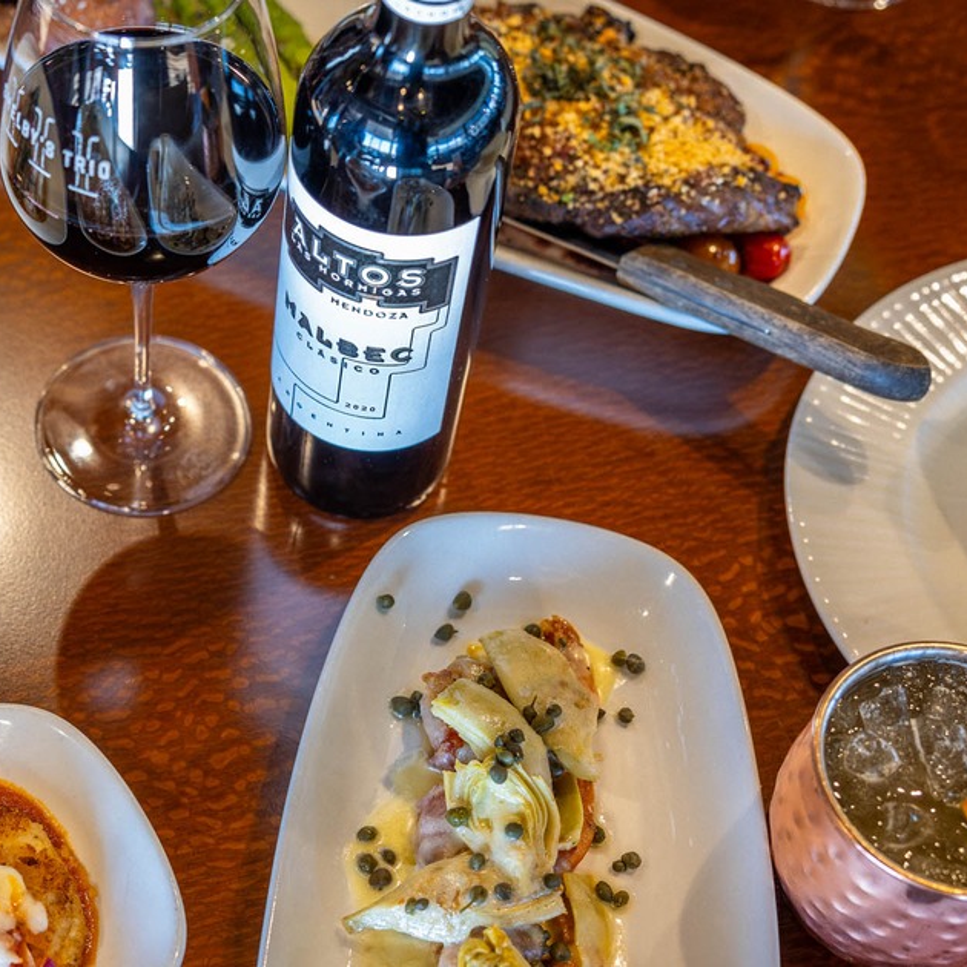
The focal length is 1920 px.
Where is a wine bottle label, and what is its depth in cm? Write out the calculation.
Position in the image: (367, 324)
Opposite edges: (290, 166), (375, 450)
Span in pixels = sqrt((375 - 290)^2 + (450 - 166)^2) = 296 px
Physical span ≈ 10.7 cm
Distance from the camera = focal length * physical span / span in pixels = 1920 * 10.7 / 296 = 69.4 cm
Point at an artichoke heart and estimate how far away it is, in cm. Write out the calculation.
Position in the image: (452, 903)
Opposite edges: (346, 918), (561, 897)
Span in pixels = sqrt((561 - 346)^2 + (918 - 897)^2) = 216 px
Physical span ≈ 7.4 cm
Distance from the camera = focal length * physical span / span in pixels = 1920 * 7.4 / 216 = 65.8 cm
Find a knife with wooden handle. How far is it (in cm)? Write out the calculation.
Position in the image: (760, 315)
Opposite edges: (505, 220), (929, 386)
Span in pixels = sqrt((929 - 505)^2 + (386 - 220)^2) = 455 px
Physical span ≈ 18.8 cm
Distance from the camera = focal length * physical span / span in pixels = 1920 * 18.8 / 455 = 79.3 cm
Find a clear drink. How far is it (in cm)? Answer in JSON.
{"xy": [940, 763], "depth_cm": 64.9}
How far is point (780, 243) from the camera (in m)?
0.862
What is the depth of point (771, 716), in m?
0.753
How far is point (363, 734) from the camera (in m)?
0.720
